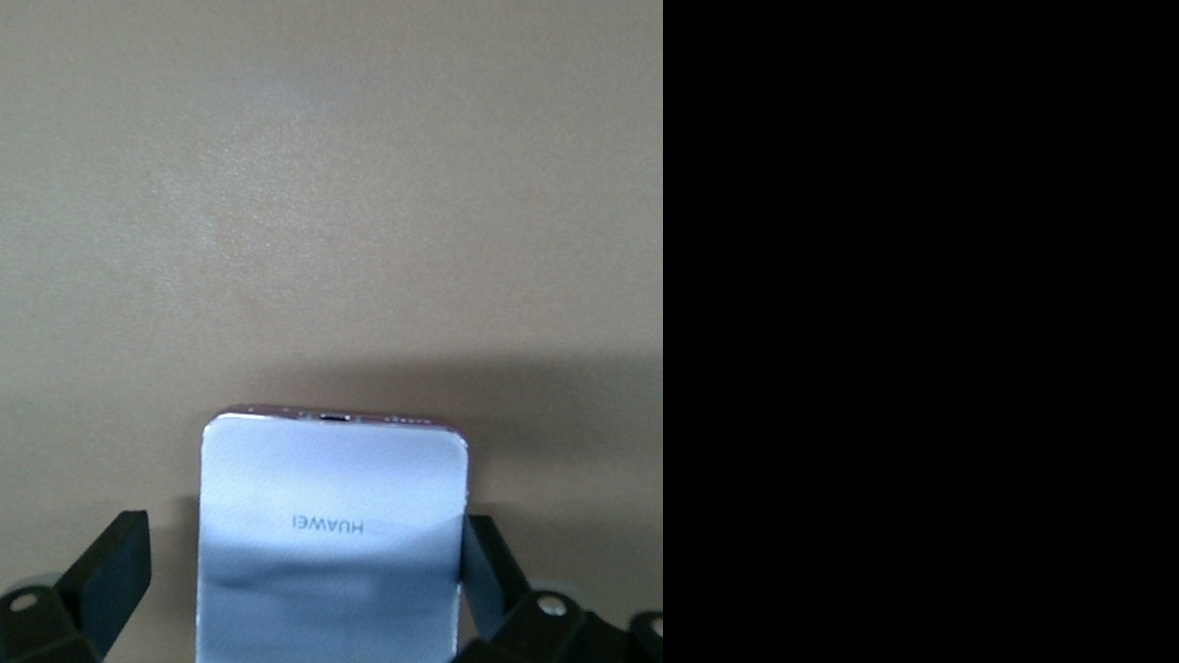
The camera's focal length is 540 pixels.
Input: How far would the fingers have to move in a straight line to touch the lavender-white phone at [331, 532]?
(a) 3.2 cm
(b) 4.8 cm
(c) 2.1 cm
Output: c
